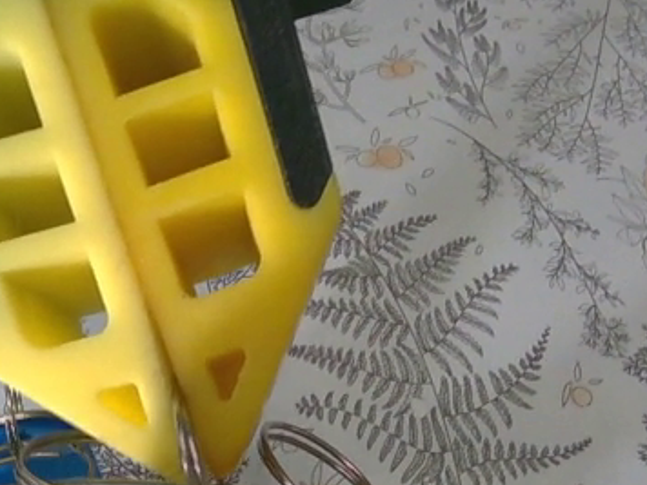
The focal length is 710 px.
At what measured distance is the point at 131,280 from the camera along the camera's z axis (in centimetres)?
7.9

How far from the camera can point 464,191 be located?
31.1 centimetres

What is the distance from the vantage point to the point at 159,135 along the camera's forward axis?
0.266ft

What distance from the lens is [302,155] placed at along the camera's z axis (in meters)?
0.083

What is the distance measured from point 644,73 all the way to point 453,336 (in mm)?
181

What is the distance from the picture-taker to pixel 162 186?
0.261ft

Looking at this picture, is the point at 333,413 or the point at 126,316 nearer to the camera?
the point at 126,316

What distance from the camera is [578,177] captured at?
32.0cm

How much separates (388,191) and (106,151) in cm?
23.5

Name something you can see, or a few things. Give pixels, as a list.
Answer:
- blue key (2, 447)

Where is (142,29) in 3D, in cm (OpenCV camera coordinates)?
(-2.1, -2.4, 8.1)

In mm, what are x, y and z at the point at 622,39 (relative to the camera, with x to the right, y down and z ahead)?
(147, -101, 377)

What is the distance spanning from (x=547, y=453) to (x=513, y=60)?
0.647 ft

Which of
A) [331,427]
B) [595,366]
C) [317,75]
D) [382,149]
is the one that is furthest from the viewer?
[317,75]

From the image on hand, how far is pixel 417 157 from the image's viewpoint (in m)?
0.320

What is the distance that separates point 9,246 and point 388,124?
0.266m

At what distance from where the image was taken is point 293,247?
0.083m

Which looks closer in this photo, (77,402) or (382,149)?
(77,402)
